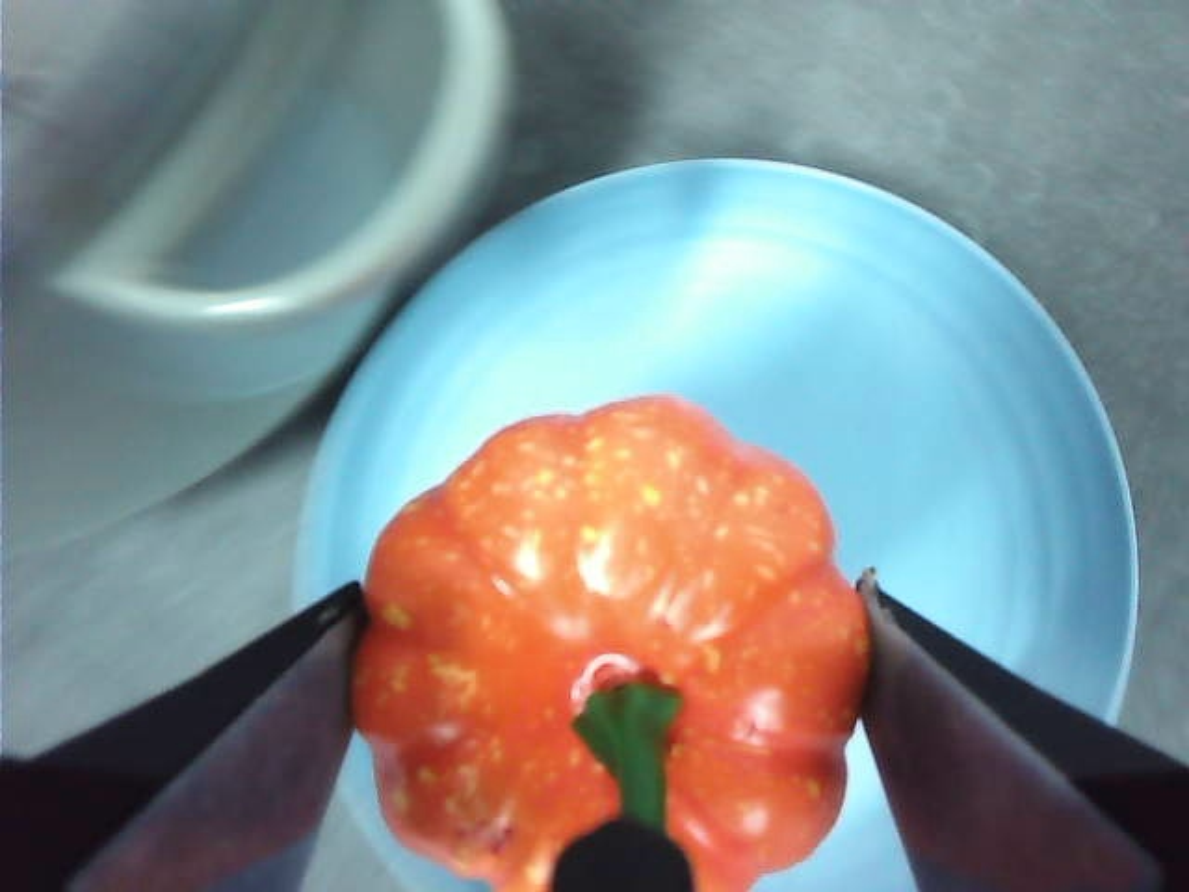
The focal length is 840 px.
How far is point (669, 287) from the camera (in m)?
0.233
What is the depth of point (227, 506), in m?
0.236
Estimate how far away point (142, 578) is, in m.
0.234
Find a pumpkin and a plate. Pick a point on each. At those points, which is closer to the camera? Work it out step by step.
Pumpkin: pixel (612, 634), depth: about 10.3 cm
Plate: pixel (892, 335), depth: about 23.3 cm
Comparison: 10.3 < 23.3
Closer to the camera: pumpkin
